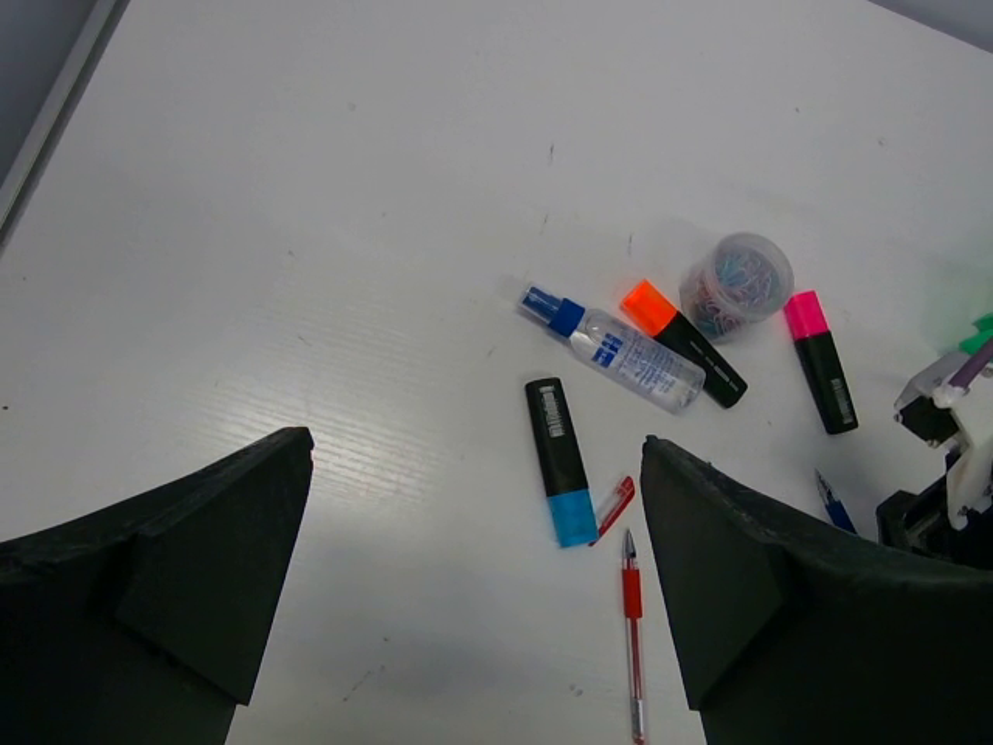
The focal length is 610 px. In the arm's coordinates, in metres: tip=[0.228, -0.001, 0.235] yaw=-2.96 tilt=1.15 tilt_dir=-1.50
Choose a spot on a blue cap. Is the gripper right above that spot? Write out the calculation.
Blue cap: at (833, 502)
Where the gripper would land: (400, 498)
Error right in the image ≈ 0.302 m
Error up in the image ≈ 0.002 m
Image right, in the arm's axes = (cos(yaw), sin(yaw)) = (cos(-2.96), sin(-2.96)) = (-0.984, -0.181)
Image up, in the arm's axes = (-sin(yaw), cos(yaw)) = (0.181, -0.984)
Move = error right × image right + error up × image up = 0.302 × (-0.984, -0.181) + 0.002 × (0.181, -0.984) = (-0.297, -0.057) m
New position = tip + move = (0.228, -0.001) + (-0.297, -0.057) = (-0.069, -0.058) m
Length of the move = √((-0.297)² + (-0.057)²) = 0.302 m
Lined up (within 0.02 m)? 0.302 ≥ 0.02, so no
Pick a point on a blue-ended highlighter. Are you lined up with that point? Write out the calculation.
Blue-ended highlighter: at (559, 460)
Where the gripper would land: (400, 498)
Error right in the image ≈ 0.095 m
Error up in the image ≈ 0.024 m
Image right, in the arm's axes = (cos(yaw), sin(yaw)) = (cos(-2.96), sin(-2.96)) = (-0.984, -0.181)
Image up, in the arm's axes = (-sin(yaw), cos(yaw)) = (0.181, -0.984)
Move = error right × image right + error up × image up = 0.095 × (-0.984, -0.181) + 0.024 × (0.181, -0.984) = (-0.089, -0.041) m
New position = tip + move = (0.228, -0.001) + (-0.089, -0.041) = (0.139, -0.042) m
Length of the move = √((-0.089)² + (-0.041)²) = 0.098 m
Lined up (within 0.02 m)? 0.098 ≥ 0.02, so no
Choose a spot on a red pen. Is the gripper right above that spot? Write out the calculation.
Red pen: at (632, 644)
Where the gripper would land: (400, 498)
Error right in the image ≈ 0.146 m
Error up in the image ≈ -0.086 m
Image right, in the arm's axes = (cos(yaw), sin(yaw)) = (cos(-2.96), sin(-2.96)) = (-0.984, -0.181)
Image up, in the arm's axes = (-sin(yaw), cos(yaw)) = (0.181, -0.984)
Move = error right × image right + error up × image up = 0.146 × (-0.984, -0.181) + (-0.086) × (0.181, -0.984) = (-0.159, 0.058) m
New position = tip + move = (0.228, -0.001) + (-0.159, 0.058) = (0.069, 0.057) m
Length of the move = √((-0.159)² + 0.058²) = 0.169 m
Lined up (within 0.02 m)? 0.169 ≥ 0.02, so no
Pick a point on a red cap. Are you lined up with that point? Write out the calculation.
Red cap: at (613, 509)
Where the gripper would land: (400, 498)
Error right in the image ≈ 0.135 m
Error up in the image ≈ -0.005 m
Image right, in the arm's axes = (cos(yaw), sin(yaw)) = (cos(-2.96), sin(-2.96)) = (-0.984, -0.181)
Image up, in the arm's axes = (-sin(yaw), cos(yaw)) = (0.181, -0.984)
Move = error right × image right + error up × image up = 0.135 × (-0.984, -0.181) + (-0.005) × (0.181, -0.984) = (-0.134, -0.020) m
New position = tip + move = (0.228, -0.001) + (-0.134, -0.020) = (0.094, -0.021) m
Length of the move = √((-0.134)² + (-0.020)²) = 0.135 m
Lined up (within 0.02 m)? 0.135 ≥ 0.02, so no
